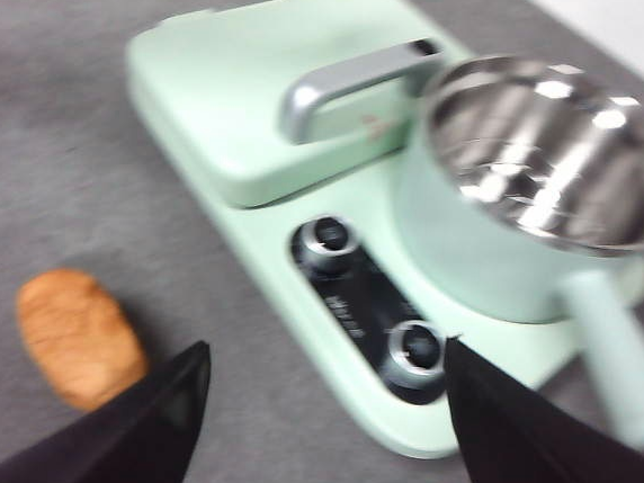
Please tell me the depth of the spot at pixel (x=506, y=151) as seen from the camera. Give it in centimeters. Leave out the unit.
35
which is nearer, the spot at pixel (x=38, y=143) or the spot at pixel (x=273, y=270)
spot at pixel (x=273, y=270)
Please determine how far apart the spot at pixel (x=273, y=270) and the spot at pixel (x=428, y=292) are. Give it in centimeters. Leave out the unit.
10
what is distance of the spot at pixel (x=122, y=212) to the camera
Give it in centimeters. Leave out the unit.
38
Could you estimate how far the spot at pixel (x=428, y=292) is from the camera? Give it in centimeters. Leave out the unit.
32
